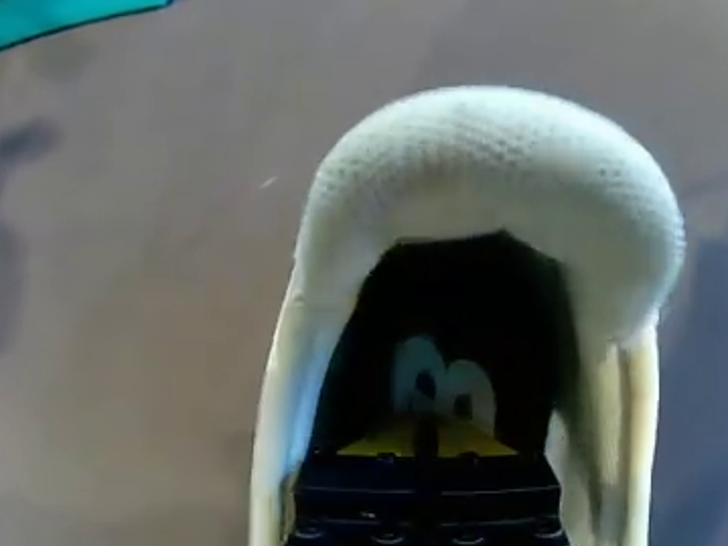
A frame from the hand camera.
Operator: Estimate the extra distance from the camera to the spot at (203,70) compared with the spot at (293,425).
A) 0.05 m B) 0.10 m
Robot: B
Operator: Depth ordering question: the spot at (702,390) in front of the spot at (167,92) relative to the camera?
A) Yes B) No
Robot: A
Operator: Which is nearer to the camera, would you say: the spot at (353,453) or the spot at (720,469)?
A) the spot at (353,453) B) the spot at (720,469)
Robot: A
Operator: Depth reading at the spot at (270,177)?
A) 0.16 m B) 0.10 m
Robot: A
